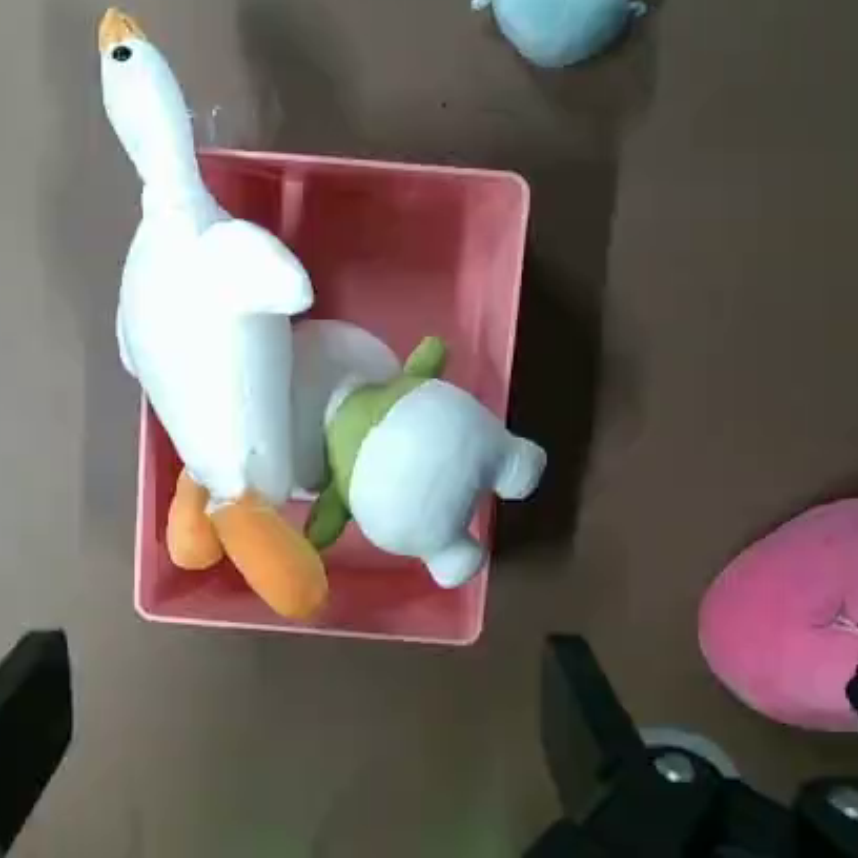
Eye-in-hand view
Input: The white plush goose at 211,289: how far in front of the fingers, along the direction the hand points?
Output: 30.3cm
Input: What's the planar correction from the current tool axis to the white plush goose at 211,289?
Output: 7.2cm to the left; 5.7cm up
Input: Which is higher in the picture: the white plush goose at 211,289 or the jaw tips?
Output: the white plush goose at 211,289
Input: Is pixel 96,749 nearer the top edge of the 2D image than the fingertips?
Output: no
